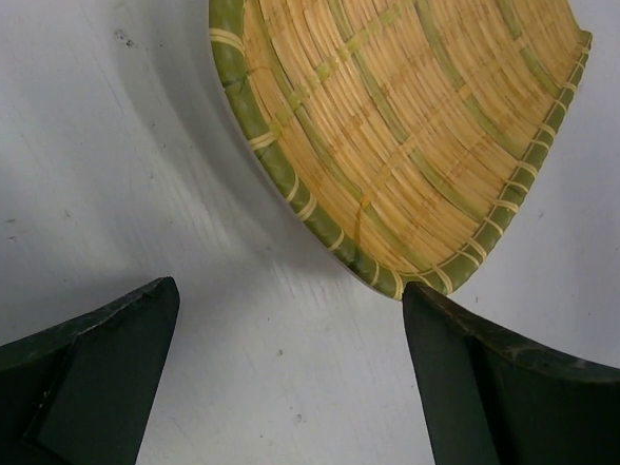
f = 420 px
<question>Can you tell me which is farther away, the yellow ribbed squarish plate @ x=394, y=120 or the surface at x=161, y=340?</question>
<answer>the yellow ribbed squarish plate @ x=394, y=120</answer>
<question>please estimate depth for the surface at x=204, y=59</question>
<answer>0.153 metres</answer>
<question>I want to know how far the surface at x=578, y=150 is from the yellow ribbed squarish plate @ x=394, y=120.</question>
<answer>0.186 metres</answer>
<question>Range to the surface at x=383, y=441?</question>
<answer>0.218 metres</answer>
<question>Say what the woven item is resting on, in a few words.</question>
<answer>On a white surface</answer>
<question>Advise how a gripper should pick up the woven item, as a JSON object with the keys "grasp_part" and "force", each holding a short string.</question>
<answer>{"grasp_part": "the bound green rim", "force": "gentle but firm, so the woven strips aren't crushed"}</answer>
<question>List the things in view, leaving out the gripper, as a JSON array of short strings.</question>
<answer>["woven tray with green rim", "white surface"]</answer>
